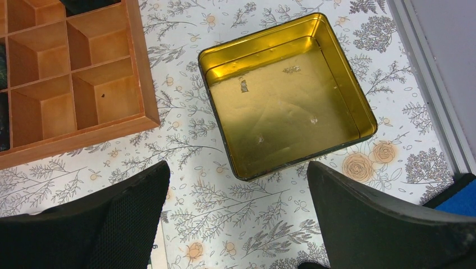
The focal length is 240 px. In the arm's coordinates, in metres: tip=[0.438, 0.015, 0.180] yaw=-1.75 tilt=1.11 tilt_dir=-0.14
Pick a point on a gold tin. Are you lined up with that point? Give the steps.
Gold tin: at (291, 107)
Spot straight below the gripper: (247, 179)
Gap right in the picture ≈ 0.057 m
Gap up in the picture ≈ 0.098 m
Picture right, in the arm's axes = (cos(yaw), sin(yaw)) = (cos(-1.75), sin(-1.75)) = (-0.178, -0.984)
Picture up, in the arm's axes = (-sin(yaw), cos(yaw)) = (0.984, -0.178)
Move = gap right * picture right + gap up * picture up = 0.057 * (-0.178, -0.984) + 0.098 * (0.984, -0.178) = (0.086, -0.074) m
New position = tip + move = (0.438, 0.015) + (0.086, -0.074) = (0.524, -0.059) m
Distance to move = sqrt(0.086^2 + (-0.074)^2) = 0.113 m
Lined up (within 0.02 m)? 0.113 >= 0.02, so no
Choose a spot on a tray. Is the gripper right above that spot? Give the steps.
Tray: at (79, 92)
Spot straight below the gripper: (247, 179)
Gap right in the picture ≈ -0.224 m
Gap up in the picture ≈ 0.116 m
Picture right, in the arm's axes = (cos(yaw), sin(yaw)) = (cos(-1.75), sin(-1.75)) = (-0.178, -0.984)
Picture up, in the arm's axes = (-sin(yaw), cos(yaw)) = (0.984, -0.178)
Move = gap right * picture right + gap up * picture up = -0.224 * (-0.178, -0.984) + 0.116 * (0.984, -0.178) = (0.154, 0.200) m
New position = tip + move = (0.438, 0.015) + (0.154, 0.200) = (0.592, 0.215) m
Distance to move = sqrt(0.154^2 + 0.200^2) = 0.252 m
Lined up (within 0.02 m)? 0.252 >= 0.02, so no
